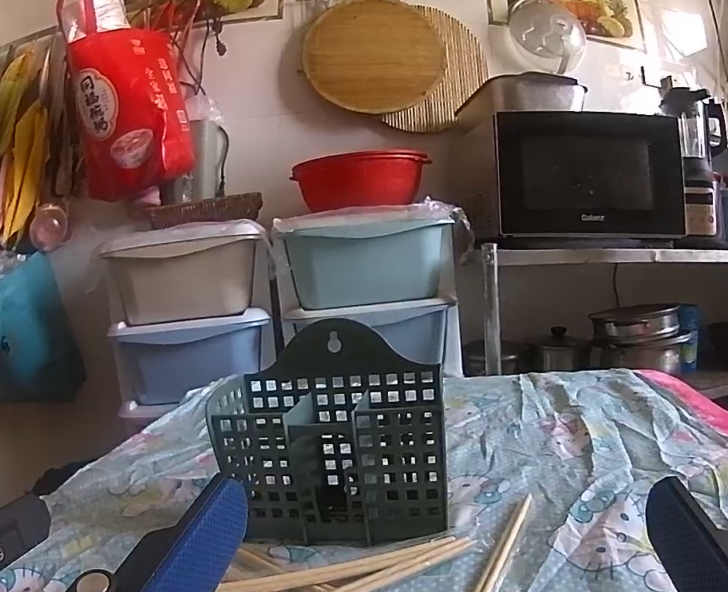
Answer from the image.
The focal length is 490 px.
> Is the camera closer to the point at (x=144, y=494) than to the point at (x=375, y=82)? Return a boolean.
True
> I want to know how far the point at (x=384, y=415) is from the camera. [centimeters] Round it. Digits only.
33
> The point at (x=96, y=140) is how far from the camera? [centimeters] Round it. Digits only.
96
> From this vantage point, how far off is the point at (x=476, y=112)? [centimeters] Round it. Digits only.
106
> I'd like the distance from the camera to the point at (x=502, y=569). [centimeters] Round it. Digits only.
27
> How much distance separates the camera from the point at (x=463, y=156)? [centimeters] Round it. Digits only.
113
